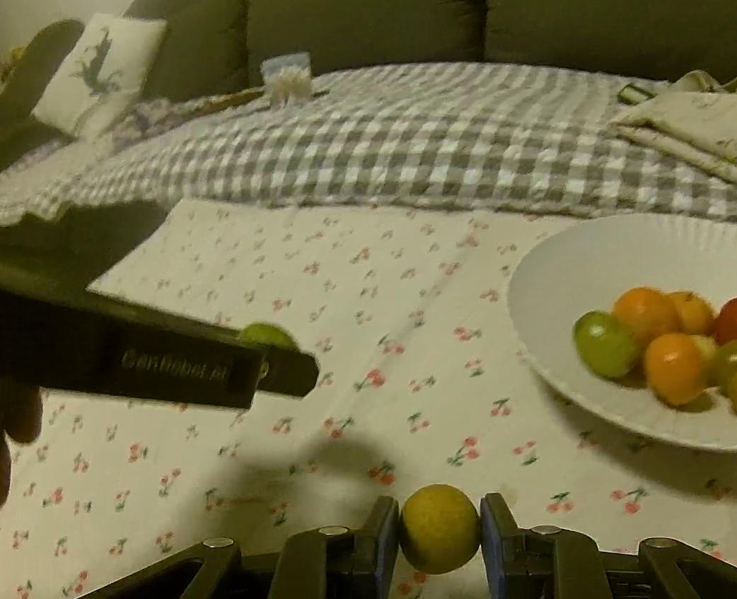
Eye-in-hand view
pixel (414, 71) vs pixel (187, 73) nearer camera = pixel (414, 71)
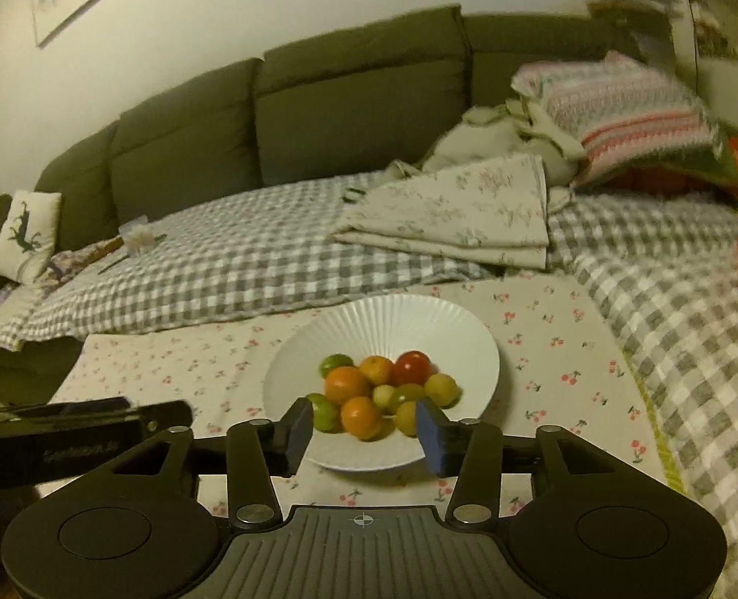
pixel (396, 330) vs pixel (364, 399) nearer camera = pixel (364, 399)
